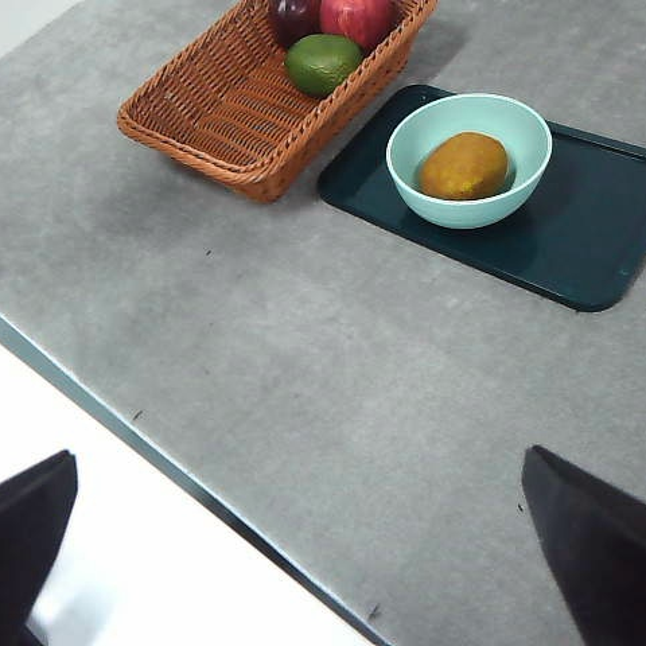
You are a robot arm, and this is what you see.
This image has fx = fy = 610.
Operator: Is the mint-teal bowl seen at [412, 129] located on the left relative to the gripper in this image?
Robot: No
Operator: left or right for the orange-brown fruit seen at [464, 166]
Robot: Right
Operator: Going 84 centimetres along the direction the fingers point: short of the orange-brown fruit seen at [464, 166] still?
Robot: No
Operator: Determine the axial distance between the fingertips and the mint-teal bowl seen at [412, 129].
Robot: About 16.1 inches
